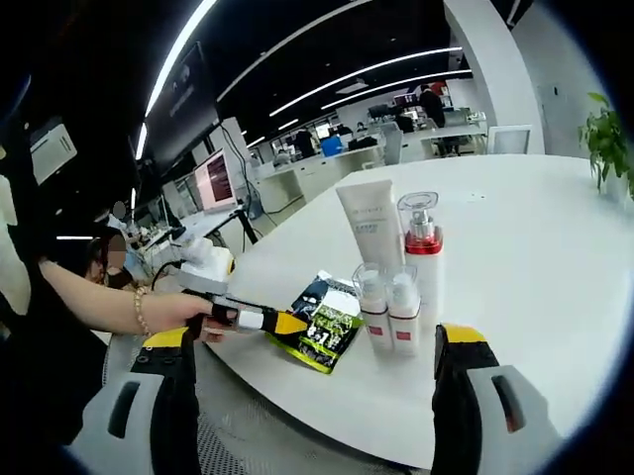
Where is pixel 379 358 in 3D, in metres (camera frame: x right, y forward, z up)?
(0.081, 0.217, -0.147)

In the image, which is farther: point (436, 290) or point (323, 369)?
point (323, 369)

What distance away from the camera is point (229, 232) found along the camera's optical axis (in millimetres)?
2066

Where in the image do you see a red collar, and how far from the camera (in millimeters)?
(423, 243), 176 millimeters

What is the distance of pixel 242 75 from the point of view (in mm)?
2688

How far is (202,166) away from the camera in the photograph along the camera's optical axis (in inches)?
32.39

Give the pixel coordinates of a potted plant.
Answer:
(606, 139)

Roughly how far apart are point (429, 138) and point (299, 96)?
4.121 m

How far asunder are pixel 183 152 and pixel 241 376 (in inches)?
31.80

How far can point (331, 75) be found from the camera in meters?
3.953

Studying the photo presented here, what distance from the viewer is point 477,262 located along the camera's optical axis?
27.1cm

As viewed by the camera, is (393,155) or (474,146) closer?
(393,155)

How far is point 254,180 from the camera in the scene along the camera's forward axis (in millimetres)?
3887

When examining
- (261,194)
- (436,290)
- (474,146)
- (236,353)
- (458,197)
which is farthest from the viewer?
(261,194)

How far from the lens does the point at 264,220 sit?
3.889 metres

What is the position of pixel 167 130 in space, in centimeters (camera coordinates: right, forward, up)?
(-62.8, 65.3, 46.8)

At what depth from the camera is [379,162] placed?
270.0 centimetres

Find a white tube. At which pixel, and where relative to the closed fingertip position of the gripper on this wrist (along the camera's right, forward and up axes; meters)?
(369, 226), offset (0.046, 0.084, 0.068)

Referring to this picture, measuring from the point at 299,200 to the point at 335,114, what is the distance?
10.790 feet

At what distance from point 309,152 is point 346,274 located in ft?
15.867

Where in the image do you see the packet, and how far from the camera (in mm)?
[332, 332], 275 mm
